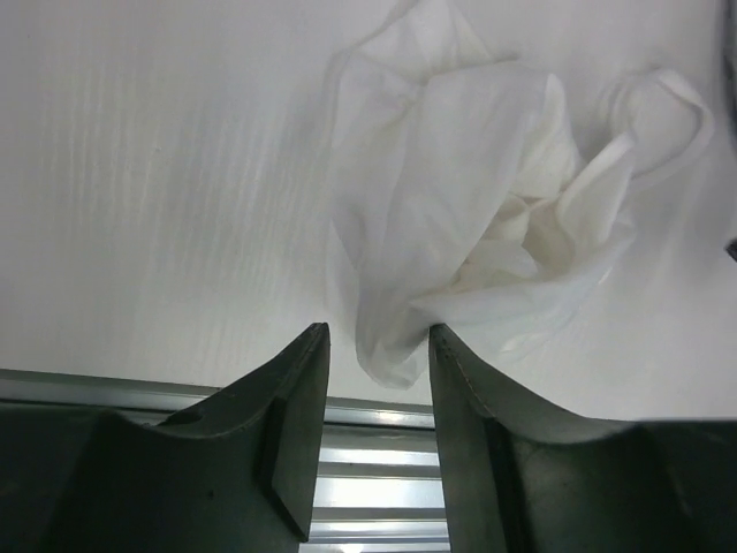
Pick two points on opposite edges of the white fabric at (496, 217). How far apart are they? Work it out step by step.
Physical size: about 12.9 cm
Opposite edges: (329, 166), (619, 255)
Apparent size = sqrt((619 - 329)^2 + (255 - 166)^2) = 303 px
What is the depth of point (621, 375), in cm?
28.7
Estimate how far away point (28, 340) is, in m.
0.19
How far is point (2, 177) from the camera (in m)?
0.17
